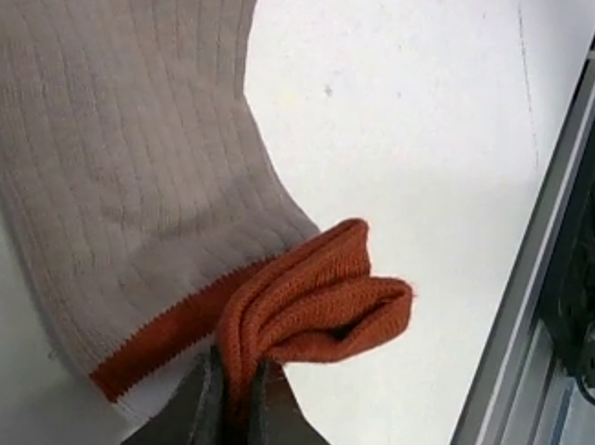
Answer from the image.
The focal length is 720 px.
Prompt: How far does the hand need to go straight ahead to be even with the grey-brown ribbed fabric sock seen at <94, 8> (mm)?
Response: Roughly 73 mm.

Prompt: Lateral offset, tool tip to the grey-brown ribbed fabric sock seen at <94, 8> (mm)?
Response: About 36 mm to the left, I think.

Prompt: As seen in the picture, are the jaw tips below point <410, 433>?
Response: No.

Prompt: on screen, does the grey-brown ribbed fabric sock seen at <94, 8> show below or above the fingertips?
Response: The grey-brown ribbed fabric sock seen at <94, 8> appears above the fingertips in the image.

